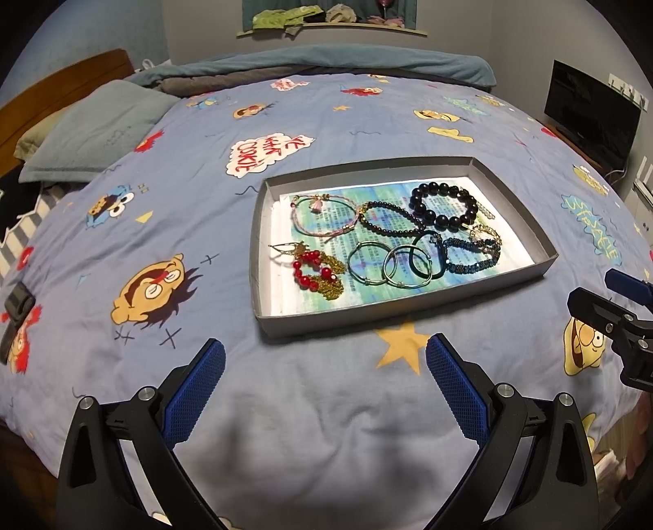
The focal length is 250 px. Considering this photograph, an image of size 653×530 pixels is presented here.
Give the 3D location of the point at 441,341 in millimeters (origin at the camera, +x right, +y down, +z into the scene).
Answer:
(47, 30, 93)

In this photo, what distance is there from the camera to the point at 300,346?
18.7 centimetres

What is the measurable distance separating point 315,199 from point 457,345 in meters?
0.22

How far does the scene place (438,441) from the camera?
149 mm

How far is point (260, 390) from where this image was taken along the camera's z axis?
0.17m

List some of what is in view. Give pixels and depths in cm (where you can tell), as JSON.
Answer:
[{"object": "small dark bead bracelet", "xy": [389, 222]}, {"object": "blue beaded bracelet", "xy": [473, 254]}, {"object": "shallow grey tray", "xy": [261, 228], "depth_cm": 25.1}, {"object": "pink cord bracelet", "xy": [322, 215]}, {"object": "blue cartoon-print cover", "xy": [326, 407], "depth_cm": 16.3}, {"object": "wooden headboard", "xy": [61, 82]}]

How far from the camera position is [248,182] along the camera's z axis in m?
0.33

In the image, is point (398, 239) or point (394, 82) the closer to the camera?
point (398, 239)

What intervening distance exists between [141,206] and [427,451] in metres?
0.48

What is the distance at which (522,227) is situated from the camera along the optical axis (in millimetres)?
225

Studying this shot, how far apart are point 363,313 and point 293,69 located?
112.2 centimetres

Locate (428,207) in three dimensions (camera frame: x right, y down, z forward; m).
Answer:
(0.121, -0.074, 0.275)

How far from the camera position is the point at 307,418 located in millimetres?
159

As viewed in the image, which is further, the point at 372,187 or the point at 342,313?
the point at 372,187

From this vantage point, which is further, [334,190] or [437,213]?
[334,190]

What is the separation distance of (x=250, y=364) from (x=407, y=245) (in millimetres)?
175

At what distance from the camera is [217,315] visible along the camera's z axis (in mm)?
203

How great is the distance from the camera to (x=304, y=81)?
75.7 cm
